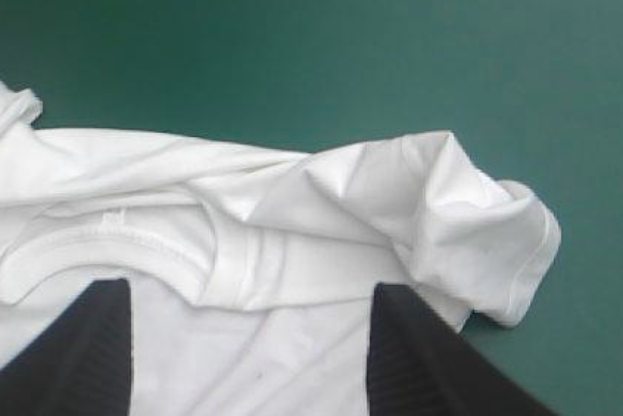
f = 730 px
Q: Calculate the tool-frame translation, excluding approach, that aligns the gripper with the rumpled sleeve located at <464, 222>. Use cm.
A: right 10.8, down 9.2
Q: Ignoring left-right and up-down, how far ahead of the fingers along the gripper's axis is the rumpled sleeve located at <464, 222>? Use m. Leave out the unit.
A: 0.221
